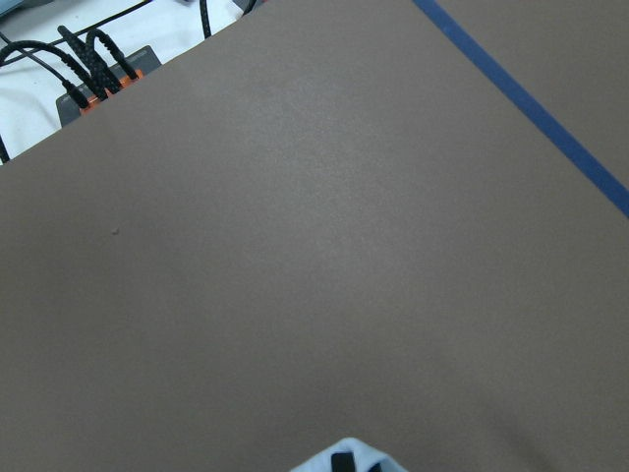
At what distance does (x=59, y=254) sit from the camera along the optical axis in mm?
244

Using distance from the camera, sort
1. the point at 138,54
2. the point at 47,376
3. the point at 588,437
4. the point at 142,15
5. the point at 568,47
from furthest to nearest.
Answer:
the point at 142,15, the point at 138,54, the point at 568,47, the point at 47,376, the point at 588,437

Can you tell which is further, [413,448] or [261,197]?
[261,197]

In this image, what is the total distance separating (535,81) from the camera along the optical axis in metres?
0.243

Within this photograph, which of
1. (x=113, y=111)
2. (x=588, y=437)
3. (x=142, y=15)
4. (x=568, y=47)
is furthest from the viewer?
(x=142, y=15)

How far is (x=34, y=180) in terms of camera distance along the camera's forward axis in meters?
0.262

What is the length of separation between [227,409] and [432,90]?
19.5cm

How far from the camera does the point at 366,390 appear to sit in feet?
0.664

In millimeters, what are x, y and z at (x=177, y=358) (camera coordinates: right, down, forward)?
(-66, 59, 218)

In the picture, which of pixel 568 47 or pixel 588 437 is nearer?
pixel 588 437

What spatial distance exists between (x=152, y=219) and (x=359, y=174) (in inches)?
4.46

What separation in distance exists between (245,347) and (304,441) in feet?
0.162

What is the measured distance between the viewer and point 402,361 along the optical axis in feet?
0.672

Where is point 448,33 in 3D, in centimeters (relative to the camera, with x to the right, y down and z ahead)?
(7.6, -11.5, 26.1)

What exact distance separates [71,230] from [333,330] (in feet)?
0.505

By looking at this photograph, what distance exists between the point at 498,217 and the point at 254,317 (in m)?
0.129

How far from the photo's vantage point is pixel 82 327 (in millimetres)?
229

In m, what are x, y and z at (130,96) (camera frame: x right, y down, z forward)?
(-0.112, -0.083, 0.273)

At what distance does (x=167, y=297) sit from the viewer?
9.02 inches

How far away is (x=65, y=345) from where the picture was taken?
227 mm

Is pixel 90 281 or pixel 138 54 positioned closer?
pixel 90 281

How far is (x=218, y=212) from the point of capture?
0.241m

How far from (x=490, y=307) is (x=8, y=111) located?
1.444ft
